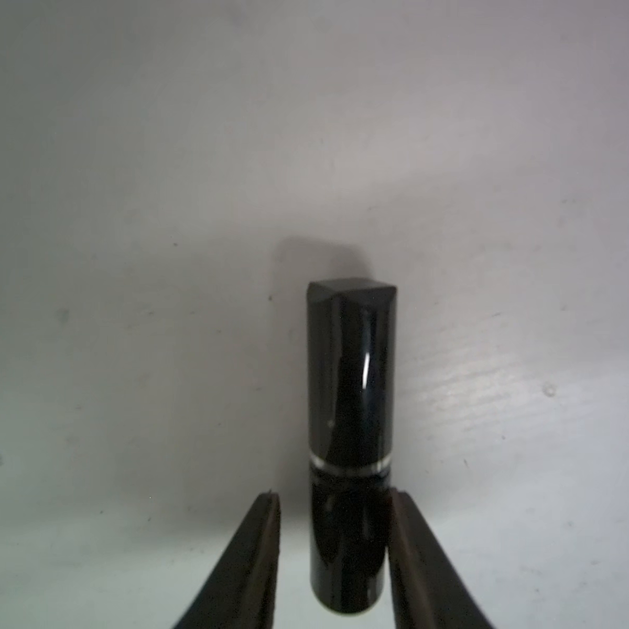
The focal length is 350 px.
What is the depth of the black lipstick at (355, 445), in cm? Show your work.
Physical size ≈ 1.9 cm
Edge pixels: (308, 444), (390, 447)
Size in the image = √((390 − 308)² + (447 − 444)²) = 82 px
Depth = focal length × physical size / size in the image = 350 × 1.9 / 82 = 8.1 cm
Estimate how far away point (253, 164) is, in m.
0.081
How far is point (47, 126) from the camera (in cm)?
7.9
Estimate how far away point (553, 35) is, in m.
0.074
